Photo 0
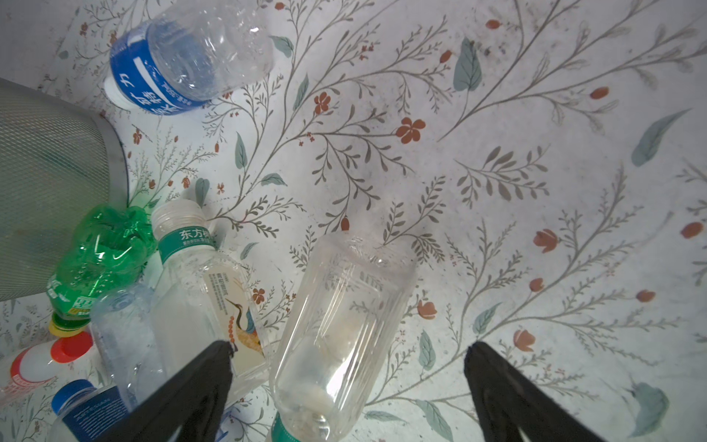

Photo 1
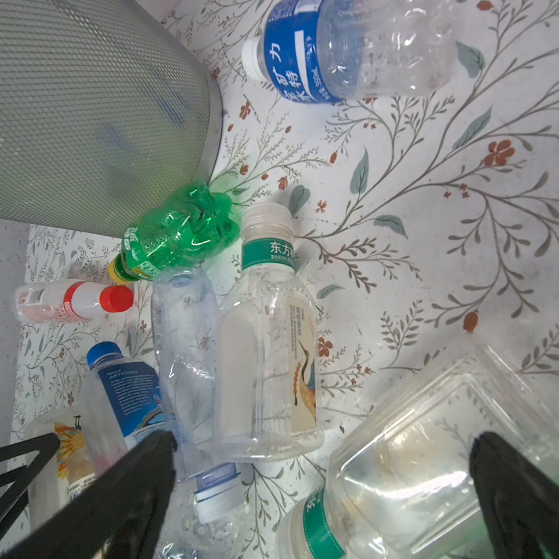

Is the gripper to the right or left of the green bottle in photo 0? Right
